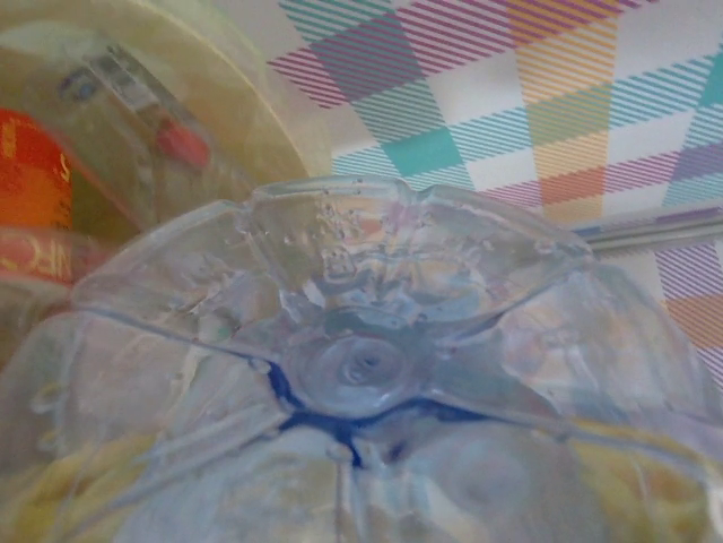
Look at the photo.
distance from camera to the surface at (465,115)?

51 centimetres

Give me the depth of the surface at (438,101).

49 centimetres

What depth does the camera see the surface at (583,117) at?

51 centimetres

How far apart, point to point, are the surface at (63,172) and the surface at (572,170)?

61 centimetres

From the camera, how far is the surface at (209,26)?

21 centimetres

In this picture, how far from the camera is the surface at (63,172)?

21 centimetres

